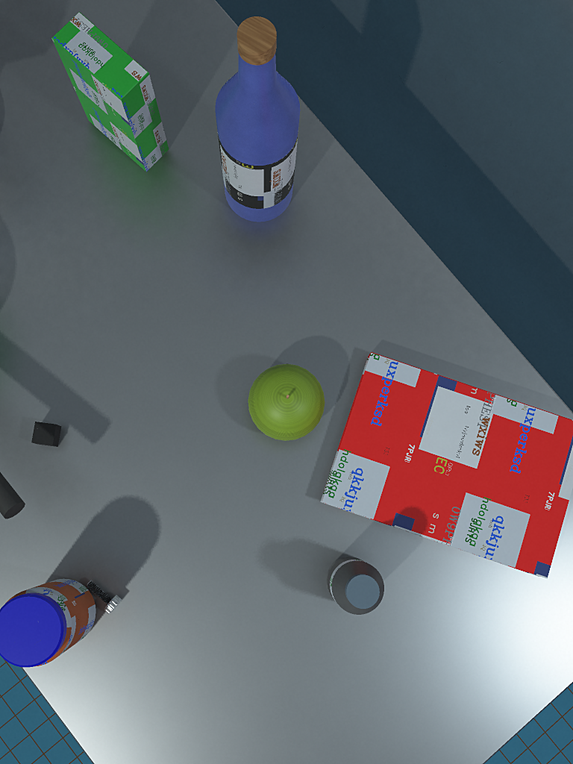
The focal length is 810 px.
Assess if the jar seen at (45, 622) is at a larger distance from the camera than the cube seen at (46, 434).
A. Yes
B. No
B
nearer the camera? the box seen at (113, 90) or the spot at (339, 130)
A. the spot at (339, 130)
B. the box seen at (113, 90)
B
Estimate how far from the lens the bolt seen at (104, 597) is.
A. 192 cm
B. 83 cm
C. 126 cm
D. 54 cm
B
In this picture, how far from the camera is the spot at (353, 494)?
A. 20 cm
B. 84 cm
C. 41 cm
B
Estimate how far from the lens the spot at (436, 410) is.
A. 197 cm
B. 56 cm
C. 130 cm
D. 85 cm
D
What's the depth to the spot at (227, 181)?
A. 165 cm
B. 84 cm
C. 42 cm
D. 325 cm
B
